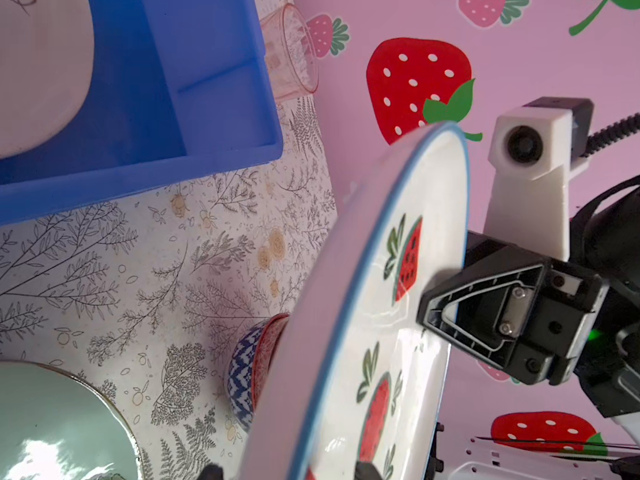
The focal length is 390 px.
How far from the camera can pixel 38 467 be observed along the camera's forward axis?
0.201 meters

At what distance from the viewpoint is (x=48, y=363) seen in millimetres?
221

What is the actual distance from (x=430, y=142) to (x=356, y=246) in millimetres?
48

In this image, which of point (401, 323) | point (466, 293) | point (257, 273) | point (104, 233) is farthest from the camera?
point (257, 273)

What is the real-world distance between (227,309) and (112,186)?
235 mm

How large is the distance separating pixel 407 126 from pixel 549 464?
1.680 feet

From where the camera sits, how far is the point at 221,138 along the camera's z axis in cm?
34.6

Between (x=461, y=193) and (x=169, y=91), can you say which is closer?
(x=461, y=193)

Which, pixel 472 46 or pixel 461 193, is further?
pixel 472 46

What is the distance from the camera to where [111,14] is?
0.977 feet

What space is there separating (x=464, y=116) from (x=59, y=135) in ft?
1.998

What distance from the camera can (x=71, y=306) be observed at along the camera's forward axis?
0.786 feet

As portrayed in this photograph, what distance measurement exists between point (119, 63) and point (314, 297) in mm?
304

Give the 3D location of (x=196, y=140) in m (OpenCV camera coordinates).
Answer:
(-0.116, -0.085, 0.355)

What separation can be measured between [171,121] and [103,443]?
24.6cm

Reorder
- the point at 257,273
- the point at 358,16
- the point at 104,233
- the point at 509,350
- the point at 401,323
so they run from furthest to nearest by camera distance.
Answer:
the point at 358,16 → the point at 257,273 → the point at 104,233 → the point at 509,350 → the point at 401,323

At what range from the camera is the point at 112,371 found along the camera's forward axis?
258mm

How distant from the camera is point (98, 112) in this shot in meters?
0.273

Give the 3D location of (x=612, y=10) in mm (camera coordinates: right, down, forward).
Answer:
(398, -293, 583)

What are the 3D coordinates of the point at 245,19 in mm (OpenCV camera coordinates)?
(-62, -164, 316)

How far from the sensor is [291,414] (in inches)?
2.59

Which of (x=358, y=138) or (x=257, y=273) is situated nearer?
(x=257, y=273)

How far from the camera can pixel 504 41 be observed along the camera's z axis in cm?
63.4
